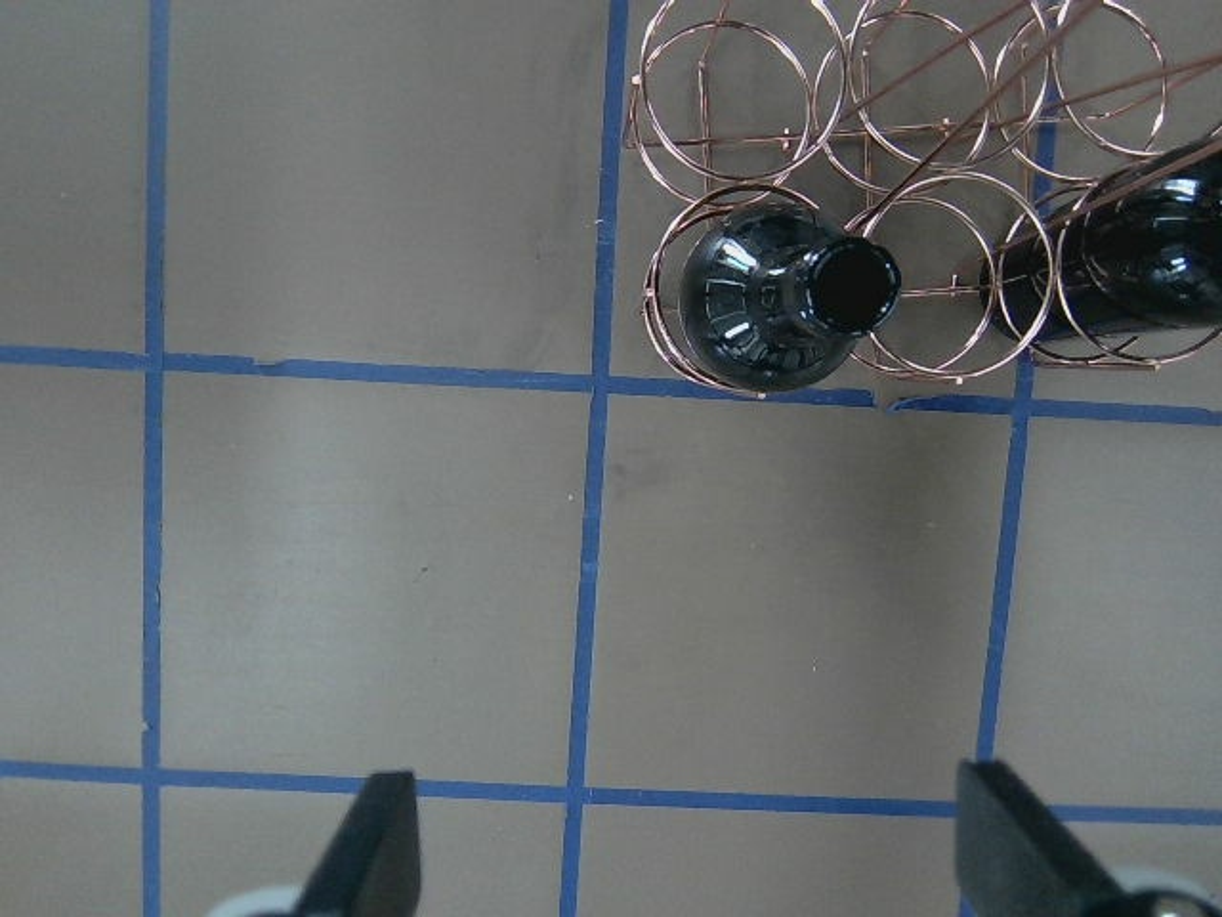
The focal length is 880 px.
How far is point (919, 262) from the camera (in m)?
0.485
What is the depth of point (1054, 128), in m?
0.482
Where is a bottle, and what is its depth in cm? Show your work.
Location: (774, 325)
Edge pixels: (735, 385), (824, 221)
Size in the image = sqrt((824 - 735)^2 + (385 - 221)^2) = 187 px
Physical size ≈ 6.8 cm
Depth = focal length * physical size / size in the image = 880 * 6.8 / 187 = 32.0 cm
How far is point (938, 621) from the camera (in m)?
0.507
